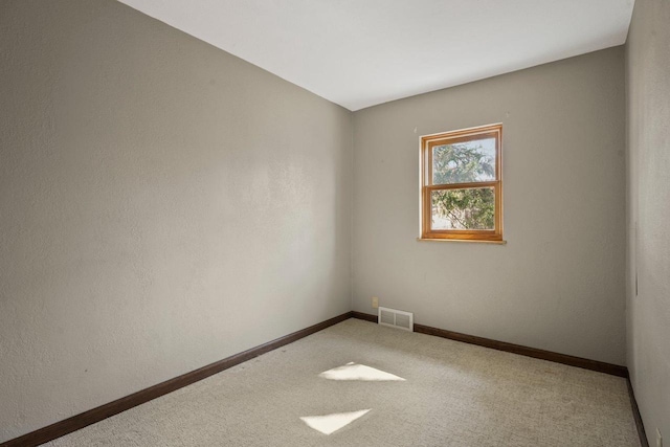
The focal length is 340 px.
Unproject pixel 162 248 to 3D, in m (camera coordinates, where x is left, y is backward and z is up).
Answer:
(1.23, -2.40, -0.18)

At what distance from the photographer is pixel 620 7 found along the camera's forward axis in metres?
2.19

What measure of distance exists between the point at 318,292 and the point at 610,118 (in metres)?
3.09

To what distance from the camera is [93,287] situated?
2.06 m

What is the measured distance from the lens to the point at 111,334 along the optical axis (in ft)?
7.00

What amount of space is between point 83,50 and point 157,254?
1.33 metres

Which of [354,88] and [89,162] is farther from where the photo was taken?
[354,88]

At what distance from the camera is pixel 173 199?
2.46m

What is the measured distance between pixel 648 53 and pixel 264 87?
2.70 meters

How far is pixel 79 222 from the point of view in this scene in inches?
78.7

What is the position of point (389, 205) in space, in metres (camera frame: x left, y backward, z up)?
(-0.64, -3.94, 0.21)

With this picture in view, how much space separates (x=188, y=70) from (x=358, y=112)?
7.24ft

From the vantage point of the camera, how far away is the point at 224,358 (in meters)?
2.78

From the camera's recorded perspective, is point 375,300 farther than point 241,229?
Yes

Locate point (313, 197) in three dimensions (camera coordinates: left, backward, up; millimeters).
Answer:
(238, -3723, 290)

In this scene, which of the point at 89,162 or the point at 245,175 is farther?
the point at 245,175

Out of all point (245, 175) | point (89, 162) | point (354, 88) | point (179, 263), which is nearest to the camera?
point (89, 162)

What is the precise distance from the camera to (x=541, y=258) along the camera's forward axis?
3.00 m

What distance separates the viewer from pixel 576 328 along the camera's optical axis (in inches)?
111

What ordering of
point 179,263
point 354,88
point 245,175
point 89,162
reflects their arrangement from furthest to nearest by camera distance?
point 354,88, point 245,175, point 179,263, point 89,162

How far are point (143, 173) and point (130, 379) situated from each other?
1.37 metres

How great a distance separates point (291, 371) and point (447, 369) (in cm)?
129

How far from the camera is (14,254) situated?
1769 mm
